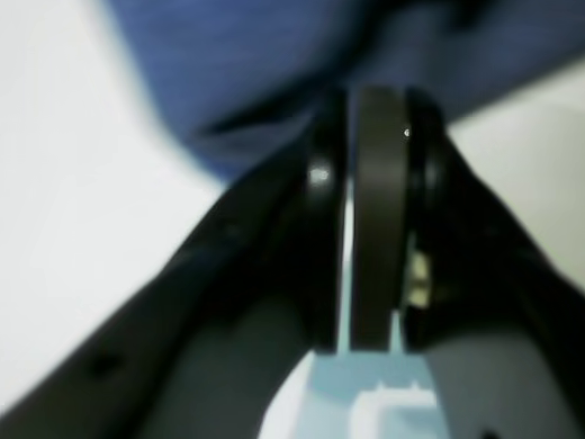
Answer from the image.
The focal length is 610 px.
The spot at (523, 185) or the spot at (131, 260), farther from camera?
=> The spot at (131, 260)
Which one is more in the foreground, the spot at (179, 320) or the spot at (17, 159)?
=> The spot at (179, 320)
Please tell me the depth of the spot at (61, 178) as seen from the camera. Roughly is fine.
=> ~17cm
